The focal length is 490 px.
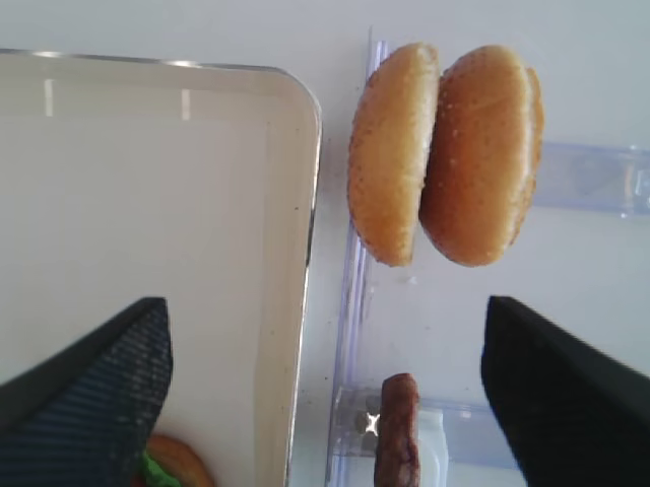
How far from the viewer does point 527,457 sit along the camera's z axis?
0.101 meters

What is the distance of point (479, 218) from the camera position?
18.5 cm

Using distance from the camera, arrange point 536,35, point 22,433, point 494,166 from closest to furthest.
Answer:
point 22,433 < point 494,166 < point 536,35

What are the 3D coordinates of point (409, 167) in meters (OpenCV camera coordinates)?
(0.028, -0.021, 0.172)

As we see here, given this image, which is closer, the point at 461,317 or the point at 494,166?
the point at 494,166

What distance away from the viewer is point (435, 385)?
0.280 metres

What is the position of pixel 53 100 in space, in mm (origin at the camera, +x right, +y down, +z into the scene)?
(-154, -71, 280)

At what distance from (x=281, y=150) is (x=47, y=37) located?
0.470 ft

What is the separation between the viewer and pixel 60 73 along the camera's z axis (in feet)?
0.910

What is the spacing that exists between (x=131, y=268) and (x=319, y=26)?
0.561ft

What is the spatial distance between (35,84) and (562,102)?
11.30 inches

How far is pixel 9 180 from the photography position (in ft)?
0.939

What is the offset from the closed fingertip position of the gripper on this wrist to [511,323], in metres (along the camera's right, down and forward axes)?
(0.039, -0.005, -0.017)

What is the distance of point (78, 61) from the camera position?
27.5 cm

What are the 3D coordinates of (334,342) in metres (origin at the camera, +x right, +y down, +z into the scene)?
(0.004, 0.066, 0.283)

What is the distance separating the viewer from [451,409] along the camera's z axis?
11.05 inches

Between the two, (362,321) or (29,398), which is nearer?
(29,398)

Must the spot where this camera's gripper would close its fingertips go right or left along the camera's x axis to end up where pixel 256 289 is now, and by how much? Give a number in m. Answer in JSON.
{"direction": "left", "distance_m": 0.040}

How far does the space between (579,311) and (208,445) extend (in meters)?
0.224

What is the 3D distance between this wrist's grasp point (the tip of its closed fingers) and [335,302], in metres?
0.160

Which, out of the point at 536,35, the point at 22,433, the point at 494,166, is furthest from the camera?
the point at 536,35

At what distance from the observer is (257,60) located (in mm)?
270

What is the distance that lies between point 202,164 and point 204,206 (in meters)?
0.023

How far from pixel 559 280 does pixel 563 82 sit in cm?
10.5

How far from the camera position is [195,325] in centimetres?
28.7

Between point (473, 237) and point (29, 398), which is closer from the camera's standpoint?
point (29, 398)

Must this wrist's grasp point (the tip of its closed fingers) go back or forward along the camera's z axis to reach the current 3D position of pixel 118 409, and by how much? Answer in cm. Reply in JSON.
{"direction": "back", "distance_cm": 2.7}
